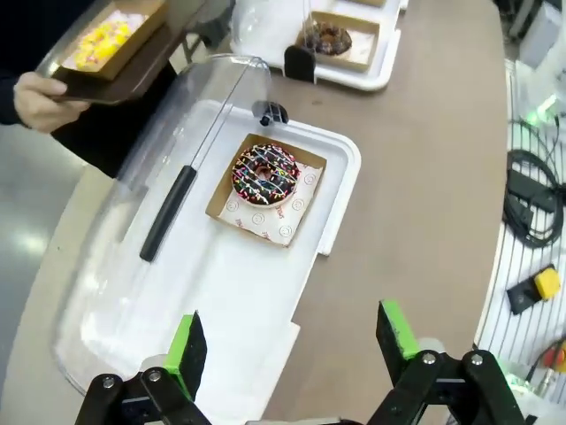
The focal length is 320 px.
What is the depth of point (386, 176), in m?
0.472
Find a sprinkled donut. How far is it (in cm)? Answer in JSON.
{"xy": [268, 161], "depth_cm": 44.4}
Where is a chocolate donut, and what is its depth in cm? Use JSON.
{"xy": [331, 40], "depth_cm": 52.8}
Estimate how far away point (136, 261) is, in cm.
27.6
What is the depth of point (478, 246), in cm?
42.8
